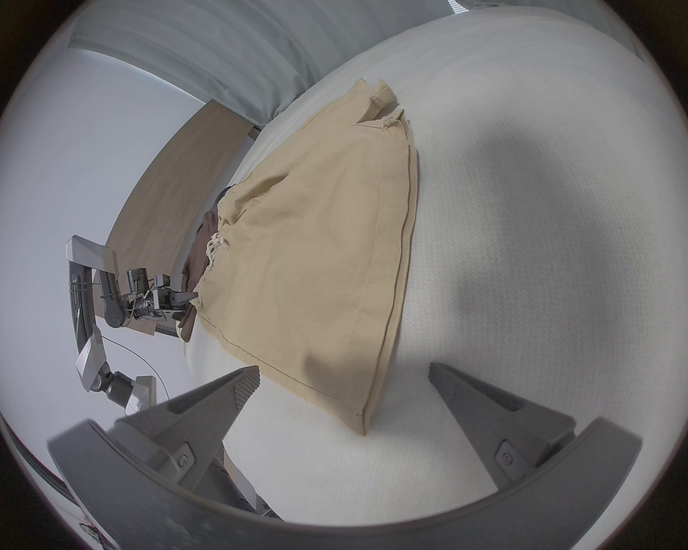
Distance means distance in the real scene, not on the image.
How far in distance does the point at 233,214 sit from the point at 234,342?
23.8 centimetres

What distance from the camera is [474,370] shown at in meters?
0.061

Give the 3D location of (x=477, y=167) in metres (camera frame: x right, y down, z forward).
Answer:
(0.078, -0.063, 0.084)

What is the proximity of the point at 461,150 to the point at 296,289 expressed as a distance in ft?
0.514

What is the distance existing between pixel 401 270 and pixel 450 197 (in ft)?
0.166

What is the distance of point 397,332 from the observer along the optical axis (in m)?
0.089

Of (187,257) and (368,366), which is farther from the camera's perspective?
(187,257)

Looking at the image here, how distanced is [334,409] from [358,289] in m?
0.073

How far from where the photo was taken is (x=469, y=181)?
0.281ft

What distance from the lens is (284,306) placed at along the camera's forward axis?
154 millimetres

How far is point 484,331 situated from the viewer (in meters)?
0.064

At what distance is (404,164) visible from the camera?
0.114 meters

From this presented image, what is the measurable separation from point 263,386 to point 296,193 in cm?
18.8

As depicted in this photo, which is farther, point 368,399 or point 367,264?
point 367,264

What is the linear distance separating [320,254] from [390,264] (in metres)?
0.060

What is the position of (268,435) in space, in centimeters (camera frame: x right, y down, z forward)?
(-6.3, 13.4, 12.0)

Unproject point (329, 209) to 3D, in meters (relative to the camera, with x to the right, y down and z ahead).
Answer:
(-0.011, -0.056, 0.151)

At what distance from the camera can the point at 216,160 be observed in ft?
2.931

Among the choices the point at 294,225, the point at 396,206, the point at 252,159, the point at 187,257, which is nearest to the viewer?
the point at 396,206

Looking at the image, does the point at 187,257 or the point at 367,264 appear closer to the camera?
the point at 367,264

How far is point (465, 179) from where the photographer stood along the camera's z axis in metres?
0.087

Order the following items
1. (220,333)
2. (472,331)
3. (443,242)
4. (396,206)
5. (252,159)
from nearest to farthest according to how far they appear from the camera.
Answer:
(472,331) → (443,242) → (396,206) → (220,333) → (252,159)

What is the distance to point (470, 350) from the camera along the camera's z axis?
0.065 m
